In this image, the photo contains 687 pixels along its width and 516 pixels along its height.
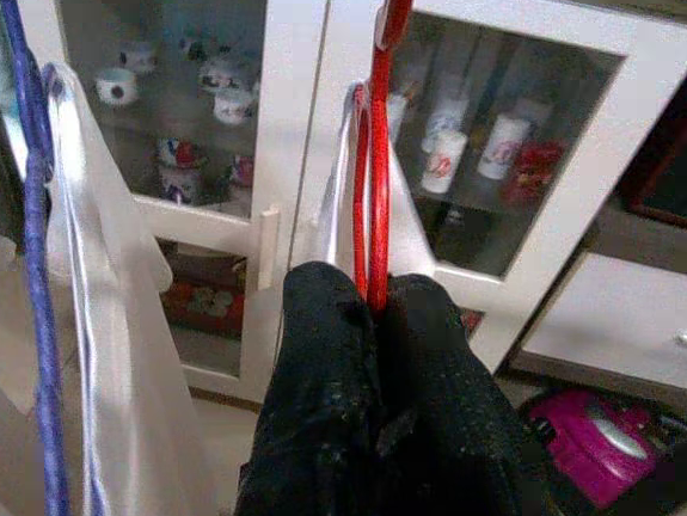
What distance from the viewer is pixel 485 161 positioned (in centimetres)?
63.4

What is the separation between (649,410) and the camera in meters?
0.97

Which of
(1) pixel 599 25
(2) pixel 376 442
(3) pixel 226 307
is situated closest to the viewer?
(2) pixel 376 442

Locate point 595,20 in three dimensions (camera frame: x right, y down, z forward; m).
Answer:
(0.235, -0.221, 0.453)

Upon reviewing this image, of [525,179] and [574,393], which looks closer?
[525,179]

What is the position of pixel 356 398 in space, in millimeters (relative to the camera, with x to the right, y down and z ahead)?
(2, 18, 63)

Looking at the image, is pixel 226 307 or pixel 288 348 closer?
pixel 288 348

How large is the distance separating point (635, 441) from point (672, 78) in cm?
69.2

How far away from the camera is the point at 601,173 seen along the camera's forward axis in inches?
21.64

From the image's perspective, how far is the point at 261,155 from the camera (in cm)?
61.3

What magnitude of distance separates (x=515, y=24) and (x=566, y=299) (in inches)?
14.72

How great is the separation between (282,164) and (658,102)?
1.352 ft

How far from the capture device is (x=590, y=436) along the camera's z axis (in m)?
0.89

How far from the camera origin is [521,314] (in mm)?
692

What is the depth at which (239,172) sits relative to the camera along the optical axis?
679 mm

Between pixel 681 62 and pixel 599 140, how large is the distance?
9.7cm

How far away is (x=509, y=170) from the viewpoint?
63.1cm
